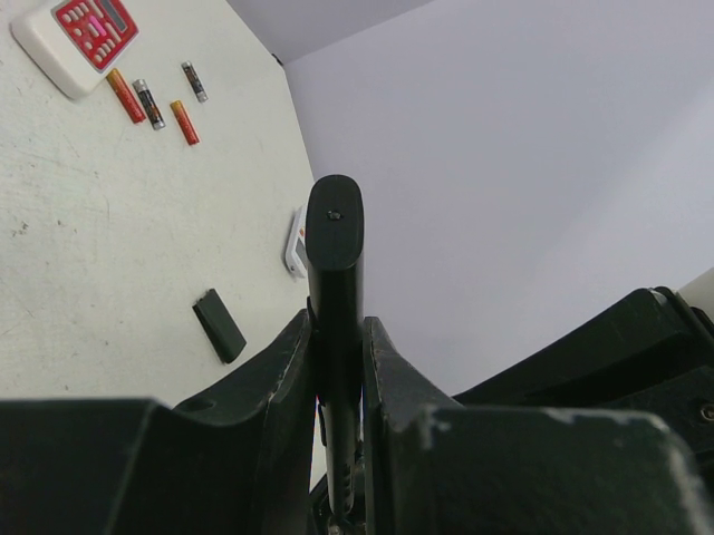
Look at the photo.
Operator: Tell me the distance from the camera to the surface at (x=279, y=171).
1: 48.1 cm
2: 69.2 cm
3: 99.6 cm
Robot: 2: 69.2 cm
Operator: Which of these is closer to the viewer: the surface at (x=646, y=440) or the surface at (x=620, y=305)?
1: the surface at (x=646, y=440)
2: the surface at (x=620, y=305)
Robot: 1: the surface at (x=646, y=440)
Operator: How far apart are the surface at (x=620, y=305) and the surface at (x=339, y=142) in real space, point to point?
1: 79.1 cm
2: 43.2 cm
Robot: 1: 79.1 cm
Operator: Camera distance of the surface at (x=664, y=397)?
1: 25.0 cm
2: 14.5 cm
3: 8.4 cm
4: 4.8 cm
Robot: 2: 14.5 cm
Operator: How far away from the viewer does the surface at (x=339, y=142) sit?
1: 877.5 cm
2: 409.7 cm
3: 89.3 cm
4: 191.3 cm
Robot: 3: 89.3 cm
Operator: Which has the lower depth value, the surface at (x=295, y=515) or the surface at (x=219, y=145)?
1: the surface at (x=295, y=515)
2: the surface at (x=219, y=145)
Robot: 1: the surface at (x=295, y=515)
